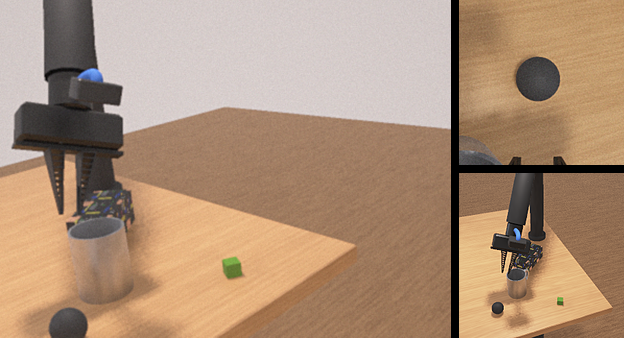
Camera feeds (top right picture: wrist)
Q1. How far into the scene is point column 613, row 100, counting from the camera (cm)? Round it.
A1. Roughly 30 cm from the viewpoint.

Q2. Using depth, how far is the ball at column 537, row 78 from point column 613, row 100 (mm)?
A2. It's about 114 mm.

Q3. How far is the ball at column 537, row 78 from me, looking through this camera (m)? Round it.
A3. 0.23 m from the camera.

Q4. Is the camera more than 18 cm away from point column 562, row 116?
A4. yes

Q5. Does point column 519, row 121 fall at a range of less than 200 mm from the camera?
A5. no

